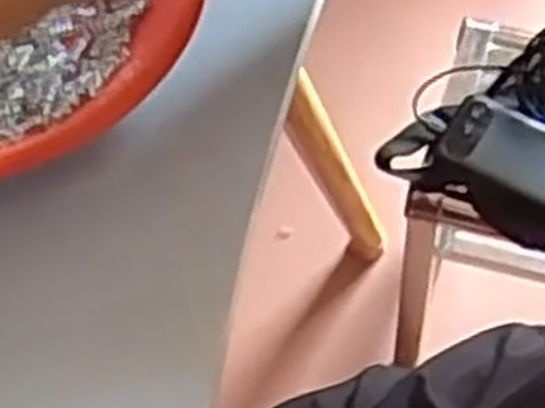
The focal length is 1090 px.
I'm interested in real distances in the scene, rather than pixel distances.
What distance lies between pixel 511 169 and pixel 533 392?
1.114 ft

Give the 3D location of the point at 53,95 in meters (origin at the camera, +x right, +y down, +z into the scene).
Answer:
(-0.080, -0.039, 0.415)

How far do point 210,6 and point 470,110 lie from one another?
1.528 ft

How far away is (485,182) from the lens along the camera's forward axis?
81.5 cm

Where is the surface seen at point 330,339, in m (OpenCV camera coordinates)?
(0.059, 0.138, 1.105)

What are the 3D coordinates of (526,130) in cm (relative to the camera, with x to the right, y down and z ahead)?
(19.5, -5.7, 82.7)

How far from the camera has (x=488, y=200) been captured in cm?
81.9

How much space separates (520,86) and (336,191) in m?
0.280

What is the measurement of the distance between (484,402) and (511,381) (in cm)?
1.8

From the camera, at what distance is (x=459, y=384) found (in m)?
0.525

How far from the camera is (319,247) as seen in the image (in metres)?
1.158

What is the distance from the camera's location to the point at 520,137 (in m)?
0.823

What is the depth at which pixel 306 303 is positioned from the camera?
115.9cm

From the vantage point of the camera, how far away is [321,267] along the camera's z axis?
116.1cm

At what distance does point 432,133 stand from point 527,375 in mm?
382

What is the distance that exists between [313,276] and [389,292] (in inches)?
3.60

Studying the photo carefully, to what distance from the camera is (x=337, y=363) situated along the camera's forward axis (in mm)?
1092

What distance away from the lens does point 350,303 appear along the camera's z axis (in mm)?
1120
